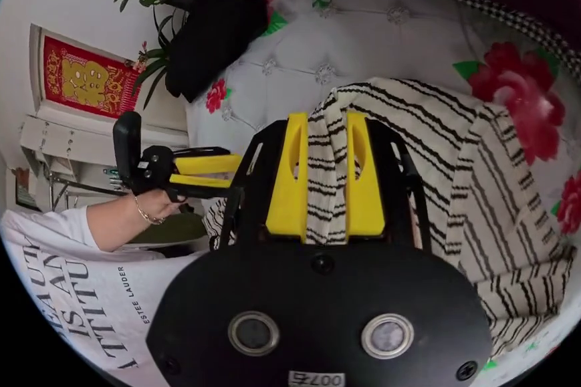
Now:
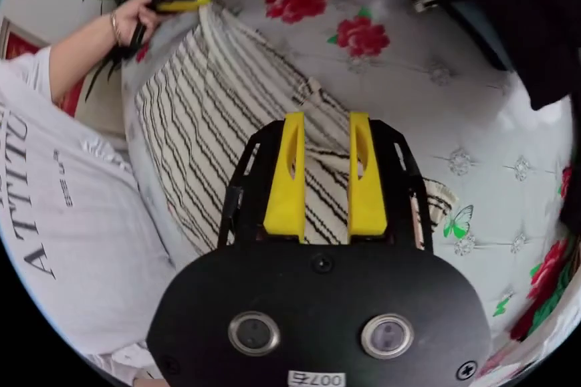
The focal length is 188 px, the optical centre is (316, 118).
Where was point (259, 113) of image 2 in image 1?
[484, 298]
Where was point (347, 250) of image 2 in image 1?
on the gripper
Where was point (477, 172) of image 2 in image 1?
out of view
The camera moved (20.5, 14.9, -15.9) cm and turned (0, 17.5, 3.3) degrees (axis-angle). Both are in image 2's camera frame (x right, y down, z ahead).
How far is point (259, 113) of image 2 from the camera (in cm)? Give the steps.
Match in image 1: (484, 298)
Lens distortion: too large to triangulate
Depth by eye ~ 26.7 cm
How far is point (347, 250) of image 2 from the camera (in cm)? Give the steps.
Match in image 1: it moves with the camera, so can't triangulate
Depth by eye ~ 4.7 cm
